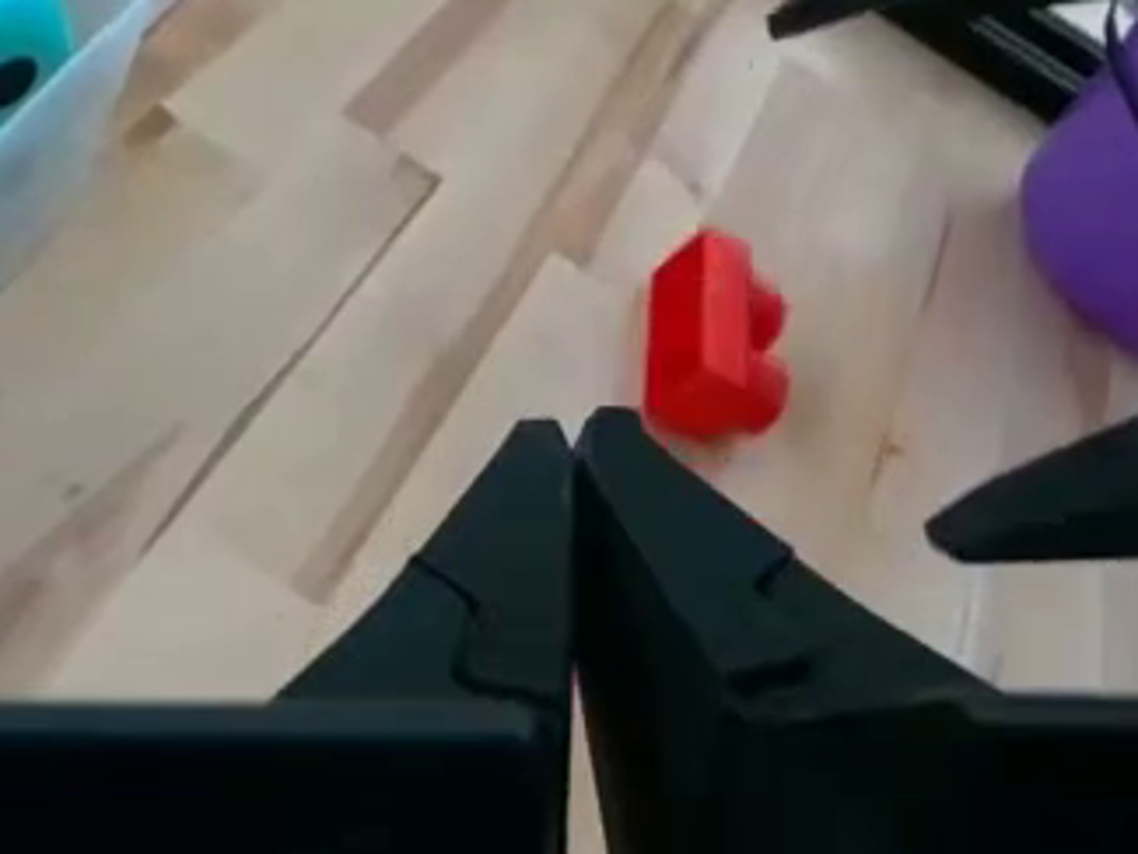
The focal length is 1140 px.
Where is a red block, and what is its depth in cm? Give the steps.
Pixel: (712, 337)
Edge pixels: (716, 232), (716, 442)
Apparent size = 442 - 232 = 210 px
Physical size ~ 6.8 cm
Distance = focal length * physical size / apparent size = 1140 * 6.8 / 210 = 36.9 cm
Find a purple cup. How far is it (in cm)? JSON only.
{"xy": [1125, 243], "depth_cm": 44.6}
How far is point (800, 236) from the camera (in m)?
0.444
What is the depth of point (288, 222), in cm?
35.4
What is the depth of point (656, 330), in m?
0.370
